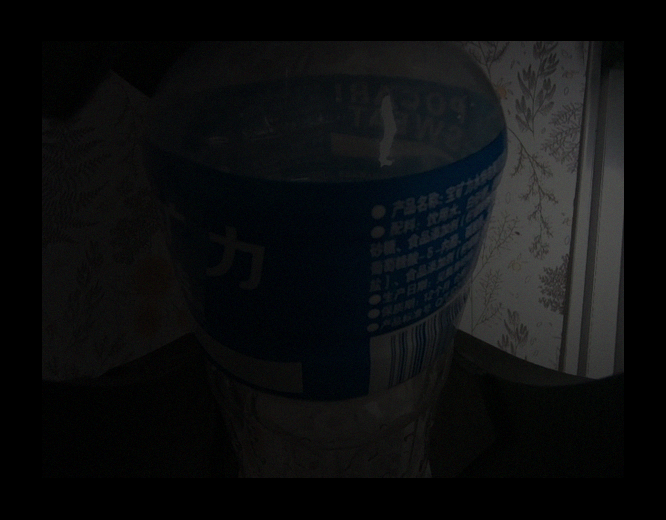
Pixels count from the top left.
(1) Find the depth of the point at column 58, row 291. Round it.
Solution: around 0.35 m
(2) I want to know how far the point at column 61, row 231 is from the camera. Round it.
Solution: around 0.36 m
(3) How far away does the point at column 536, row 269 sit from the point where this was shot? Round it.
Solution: around 0.32 m
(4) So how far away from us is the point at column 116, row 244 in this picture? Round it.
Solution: around 0.35 m
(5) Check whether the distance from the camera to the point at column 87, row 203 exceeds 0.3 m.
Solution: yes
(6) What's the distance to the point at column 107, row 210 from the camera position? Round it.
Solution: around 0.36 m
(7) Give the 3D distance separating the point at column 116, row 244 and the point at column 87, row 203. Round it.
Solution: around 0.06 m
